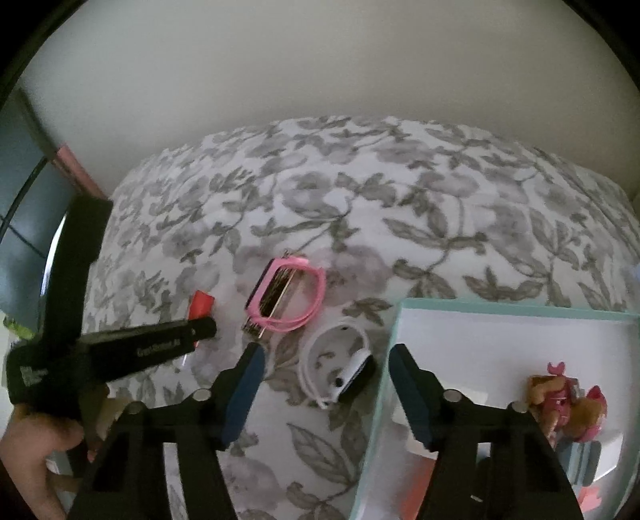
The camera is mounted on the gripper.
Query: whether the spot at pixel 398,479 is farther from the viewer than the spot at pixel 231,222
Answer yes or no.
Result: No.
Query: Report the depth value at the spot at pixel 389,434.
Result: Approximately 5.5 inches.
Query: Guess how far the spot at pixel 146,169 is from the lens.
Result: Approximately 19.5 inches.
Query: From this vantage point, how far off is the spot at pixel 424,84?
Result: Approximately 10.7 inches.
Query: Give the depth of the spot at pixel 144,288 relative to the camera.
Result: Approximately 10.3 inches.
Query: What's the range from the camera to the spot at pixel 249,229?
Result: Approximately 10.1 inches.
